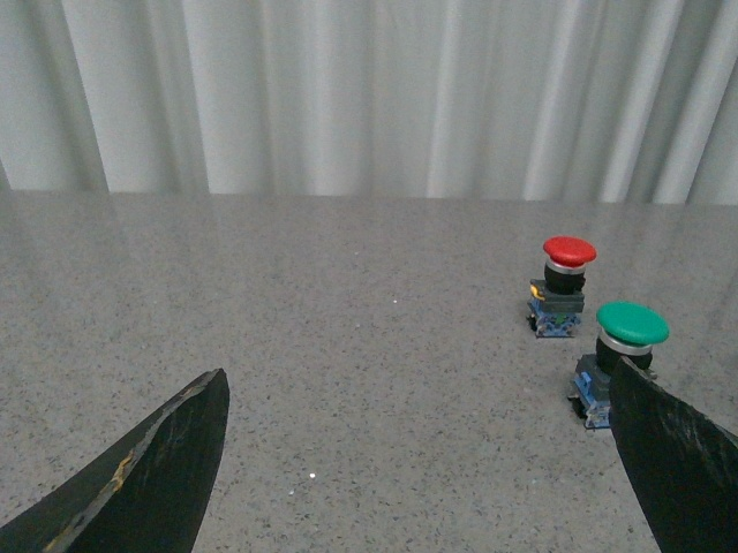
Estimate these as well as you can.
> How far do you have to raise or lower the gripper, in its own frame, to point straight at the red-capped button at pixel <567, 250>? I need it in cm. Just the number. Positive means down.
7.9
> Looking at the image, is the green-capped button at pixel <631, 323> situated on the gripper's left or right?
right
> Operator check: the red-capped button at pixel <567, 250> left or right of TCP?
right
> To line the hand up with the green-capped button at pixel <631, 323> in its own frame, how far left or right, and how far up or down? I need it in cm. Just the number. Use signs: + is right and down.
[14.2, 8.2]
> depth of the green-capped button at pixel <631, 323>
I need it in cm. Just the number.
26.3
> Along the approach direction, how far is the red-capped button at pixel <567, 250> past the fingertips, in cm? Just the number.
22.8
